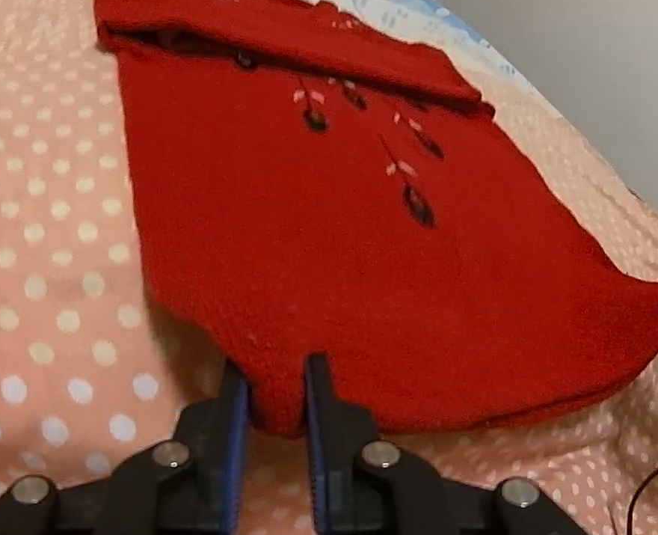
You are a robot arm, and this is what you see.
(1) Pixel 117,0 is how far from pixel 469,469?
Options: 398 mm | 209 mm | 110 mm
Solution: 398 mm
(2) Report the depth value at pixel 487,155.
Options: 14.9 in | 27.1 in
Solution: 14.9 in
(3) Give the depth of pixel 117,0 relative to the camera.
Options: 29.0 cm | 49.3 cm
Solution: 29.0 cm
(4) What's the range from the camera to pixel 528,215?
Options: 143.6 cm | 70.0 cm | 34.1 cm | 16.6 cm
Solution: 34.1 cm
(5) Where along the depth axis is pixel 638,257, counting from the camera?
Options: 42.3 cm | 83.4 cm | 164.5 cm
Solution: 42.3 cm
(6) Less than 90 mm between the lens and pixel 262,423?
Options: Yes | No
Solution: No
